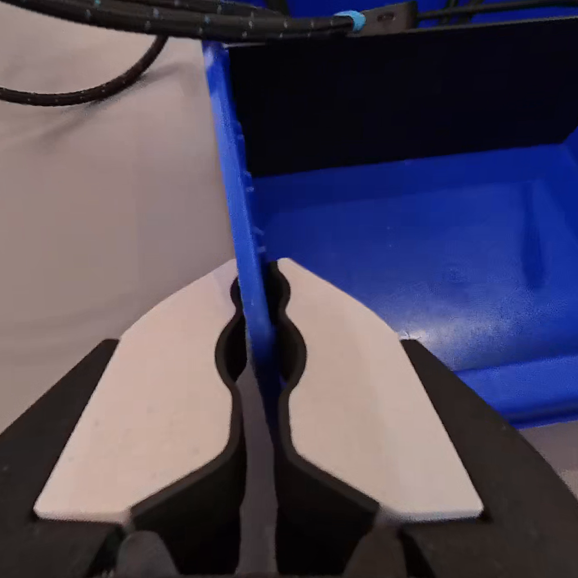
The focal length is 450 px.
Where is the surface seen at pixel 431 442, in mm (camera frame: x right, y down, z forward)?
(23, 25, 73)

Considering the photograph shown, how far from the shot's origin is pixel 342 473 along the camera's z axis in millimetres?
68

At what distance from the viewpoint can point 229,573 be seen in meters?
0.158

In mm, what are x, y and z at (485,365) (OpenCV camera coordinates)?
(85, 34, 202)

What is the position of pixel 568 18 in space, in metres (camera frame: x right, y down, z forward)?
(0.114, -0.111, 0.197)

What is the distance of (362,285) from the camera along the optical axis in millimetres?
217

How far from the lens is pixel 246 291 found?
0.356 feet

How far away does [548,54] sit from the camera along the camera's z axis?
0.209 metres

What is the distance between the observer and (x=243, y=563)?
16.0 centimetres

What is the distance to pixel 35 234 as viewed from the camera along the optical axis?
0.732ft

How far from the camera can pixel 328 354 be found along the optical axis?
0.091m

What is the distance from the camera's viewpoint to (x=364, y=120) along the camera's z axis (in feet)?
0.722
